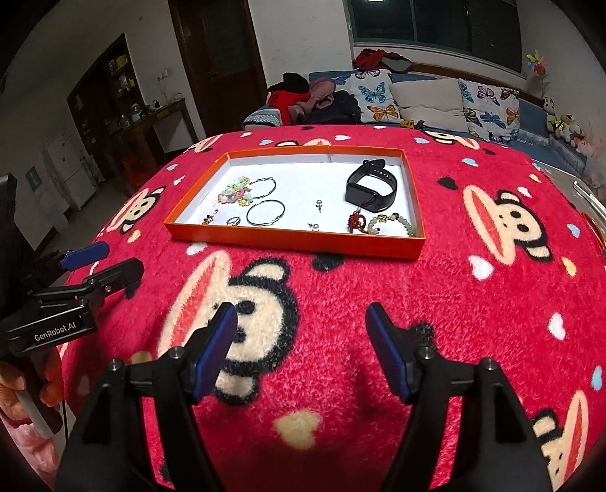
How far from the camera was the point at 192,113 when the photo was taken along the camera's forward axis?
208.9 centimetres

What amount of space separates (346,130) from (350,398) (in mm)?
486

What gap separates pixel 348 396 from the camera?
0.440 ft

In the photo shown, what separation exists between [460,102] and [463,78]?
1.602 ft

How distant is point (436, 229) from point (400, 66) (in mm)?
1908

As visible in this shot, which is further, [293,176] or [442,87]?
[442,87]

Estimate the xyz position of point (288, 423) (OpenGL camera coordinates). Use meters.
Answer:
(-0.011, -0.121, -0.125)

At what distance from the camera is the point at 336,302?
19.0cm

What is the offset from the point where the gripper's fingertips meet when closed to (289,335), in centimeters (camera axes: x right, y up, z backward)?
(-1.3, -3.4, -4.5)

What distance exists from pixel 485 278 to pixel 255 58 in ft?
7.534

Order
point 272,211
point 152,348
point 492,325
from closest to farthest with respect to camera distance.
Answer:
point 492,325 → point 152,348 → point 272,211

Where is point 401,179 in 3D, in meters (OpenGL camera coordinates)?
(0.137, 0.094, -0.298)

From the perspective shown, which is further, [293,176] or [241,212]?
[293,176]

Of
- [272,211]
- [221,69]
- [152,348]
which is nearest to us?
[152,348]

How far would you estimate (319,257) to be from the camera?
0.748 ft

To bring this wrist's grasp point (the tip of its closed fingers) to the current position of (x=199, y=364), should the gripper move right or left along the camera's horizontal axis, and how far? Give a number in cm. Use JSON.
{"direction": "left", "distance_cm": 3.9}

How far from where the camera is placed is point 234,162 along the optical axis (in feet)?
1.269

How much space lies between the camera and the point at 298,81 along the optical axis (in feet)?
4.277

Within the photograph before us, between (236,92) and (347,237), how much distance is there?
2.506 meters

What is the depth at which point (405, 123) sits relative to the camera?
1269 mm

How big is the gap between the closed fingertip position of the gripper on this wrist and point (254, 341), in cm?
7.3

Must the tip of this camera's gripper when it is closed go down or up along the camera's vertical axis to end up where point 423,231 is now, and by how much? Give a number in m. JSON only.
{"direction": "up", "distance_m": 0.050}

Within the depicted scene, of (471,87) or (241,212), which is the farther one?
(471,87)

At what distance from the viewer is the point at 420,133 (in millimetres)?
420

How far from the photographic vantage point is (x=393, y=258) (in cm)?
21.5

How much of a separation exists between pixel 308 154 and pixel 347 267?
0.705ft

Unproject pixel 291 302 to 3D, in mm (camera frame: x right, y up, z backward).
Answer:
(-10, -47, -195)
